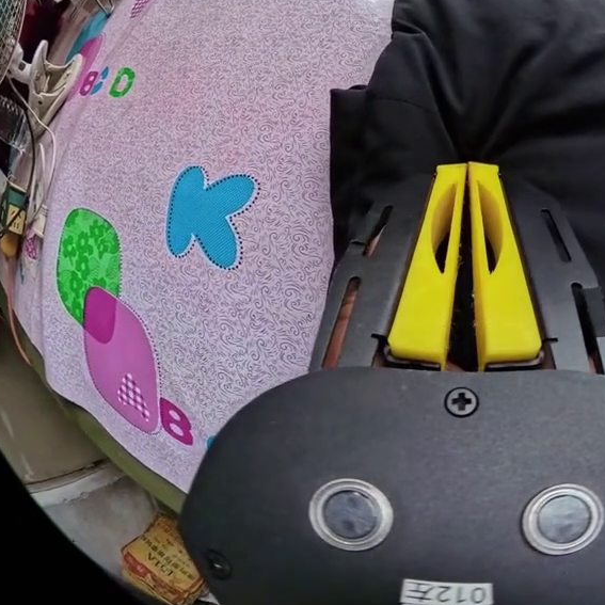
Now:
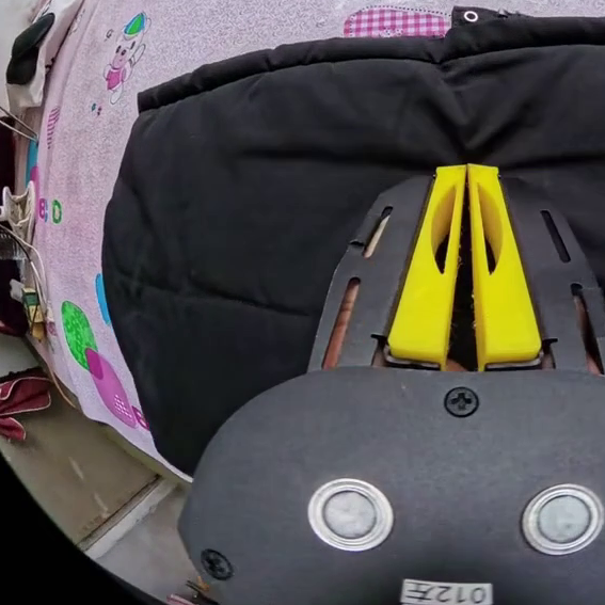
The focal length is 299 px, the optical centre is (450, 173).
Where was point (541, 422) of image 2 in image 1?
on the gripper
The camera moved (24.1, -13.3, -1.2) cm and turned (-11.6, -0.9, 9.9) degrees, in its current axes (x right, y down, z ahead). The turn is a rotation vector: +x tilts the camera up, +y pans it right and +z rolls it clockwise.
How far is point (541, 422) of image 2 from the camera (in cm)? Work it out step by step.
Match in image 1: it moves with the camera, so can't triangulate
Estimated depth ≈ 4.1 cm
